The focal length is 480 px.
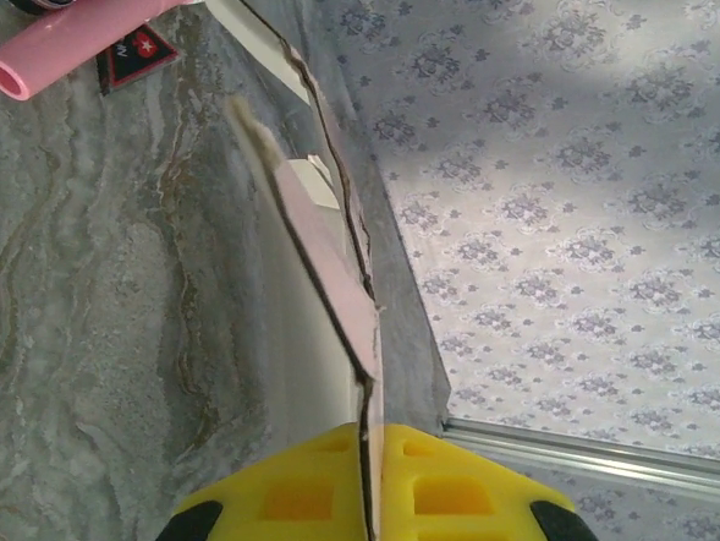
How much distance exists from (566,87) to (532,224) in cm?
15.8

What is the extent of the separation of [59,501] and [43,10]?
0.258m

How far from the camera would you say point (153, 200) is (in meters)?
0.318

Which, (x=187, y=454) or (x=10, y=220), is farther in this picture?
(x=187, y=454)

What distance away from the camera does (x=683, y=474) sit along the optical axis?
0.663 meters

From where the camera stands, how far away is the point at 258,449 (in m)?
0.405

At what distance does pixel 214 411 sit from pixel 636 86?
451mm

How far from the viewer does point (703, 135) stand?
423 mm

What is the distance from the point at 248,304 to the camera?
39.4cm

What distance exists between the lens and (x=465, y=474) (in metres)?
0.070

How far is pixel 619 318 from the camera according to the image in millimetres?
580

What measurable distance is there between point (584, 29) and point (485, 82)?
0.096 metres

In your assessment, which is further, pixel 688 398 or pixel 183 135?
pixel 688 398

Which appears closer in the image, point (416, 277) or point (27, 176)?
point (27, 176)

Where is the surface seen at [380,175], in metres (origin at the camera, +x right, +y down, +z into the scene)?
(0.026, -0.116, 0.586)

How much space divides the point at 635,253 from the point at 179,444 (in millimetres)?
487

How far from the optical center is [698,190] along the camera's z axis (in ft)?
1.482

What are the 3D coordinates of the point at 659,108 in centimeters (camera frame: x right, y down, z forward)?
(26.9, -14.6, 42.4)

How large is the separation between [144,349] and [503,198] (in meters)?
0.403

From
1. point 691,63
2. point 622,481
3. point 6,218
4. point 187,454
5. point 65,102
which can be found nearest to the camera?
point 6,218

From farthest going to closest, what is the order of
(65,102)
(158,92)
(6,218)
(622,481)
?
(622,481) → (158,92) → (65,102) → (6,218)

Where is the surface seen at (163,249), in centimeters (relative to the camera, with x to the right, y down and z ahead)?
(-13.3, -1.4, 32.4)

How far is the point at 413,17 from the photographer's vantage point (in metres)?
0.461
